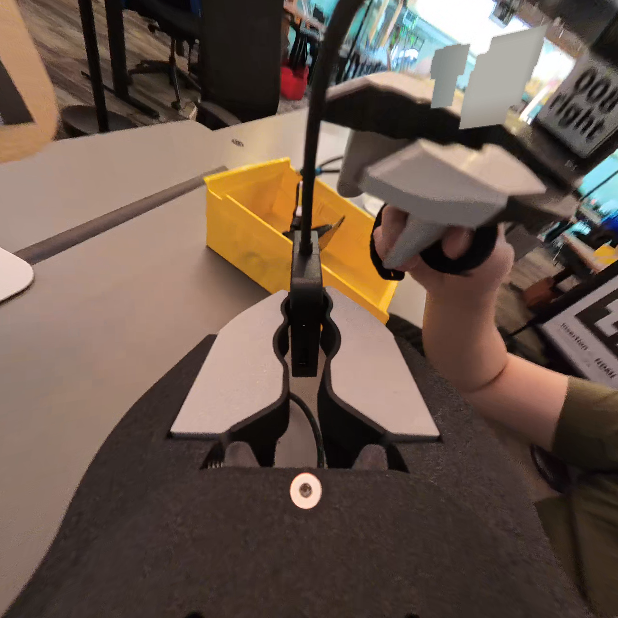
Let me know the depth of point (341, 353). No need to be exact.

9 centimeters.

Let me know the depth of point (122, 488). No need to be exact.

5 centimeters.

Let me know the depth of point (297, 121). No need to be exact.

110 centimeters.

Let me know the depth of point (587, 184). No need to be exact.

464 centimeters.

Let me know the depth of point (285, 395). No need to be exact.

7 centimeters.

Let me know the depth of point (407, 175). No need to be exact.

8 centimeters.

